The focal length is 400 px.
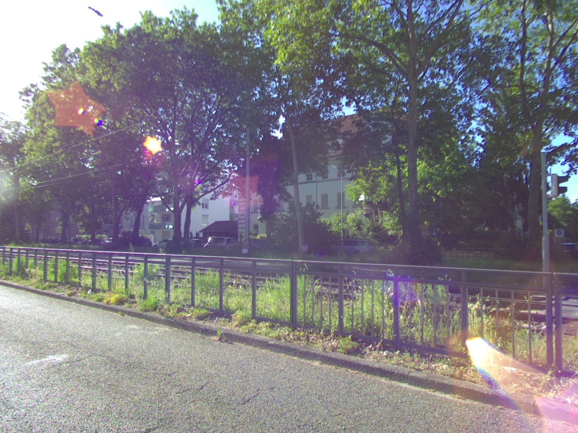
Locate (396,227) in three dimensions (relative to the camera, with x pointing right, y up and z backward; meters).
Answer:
(10.00, -0.97, -37.85)

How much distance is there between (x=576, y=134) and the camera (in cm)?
2288

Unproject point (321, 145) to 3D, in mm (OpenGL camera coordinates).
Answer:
(2560, 5472, -31812)

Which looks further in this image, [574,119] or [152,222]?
[152,222]

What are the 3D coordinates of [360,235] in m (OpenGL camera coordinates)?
(7.58, -1.93, -42.76)

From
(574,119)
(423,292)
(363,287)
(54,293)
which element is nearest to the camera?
(54,293)

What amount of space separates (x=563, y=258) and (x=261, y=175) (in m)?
21.0

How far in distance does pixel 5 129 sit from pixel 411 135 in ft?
204

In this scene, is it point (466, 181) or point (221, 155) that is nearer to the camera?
point (221, 155)

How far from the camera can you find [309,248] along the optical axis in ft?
92.2

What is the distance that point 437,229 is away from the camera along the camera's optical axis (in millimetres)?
43455

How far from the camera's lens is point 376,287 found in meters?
12.7

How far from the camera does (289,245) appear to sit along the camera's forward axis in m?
28.6

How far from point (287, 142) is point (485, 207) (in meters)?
20.6

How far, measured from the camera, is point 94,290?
28.2 ft

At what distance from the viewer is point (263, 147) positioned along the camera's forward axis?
32536mm

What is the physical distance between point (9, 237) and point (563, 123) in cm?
7589

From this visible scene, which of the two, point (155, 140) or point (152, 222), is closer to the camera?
point (155, 140)

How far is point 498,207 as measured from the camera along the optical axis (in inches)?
1513

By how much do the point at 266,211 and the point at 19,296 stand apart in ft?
81.5

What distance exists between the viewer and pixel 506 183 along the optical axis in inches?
1835

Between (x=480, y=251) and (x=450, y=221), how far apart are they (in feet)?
21.3

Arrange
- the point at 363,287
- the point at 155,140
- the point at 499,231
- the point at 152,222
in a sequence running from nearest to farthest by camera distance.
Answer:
the point at 363,287, the point at 155,140, the point at 499,231, the point at 152,222
